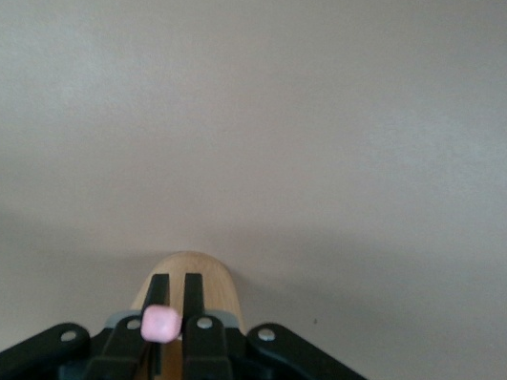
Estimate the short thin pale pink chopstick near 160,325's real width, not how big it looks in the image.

1.3 cm

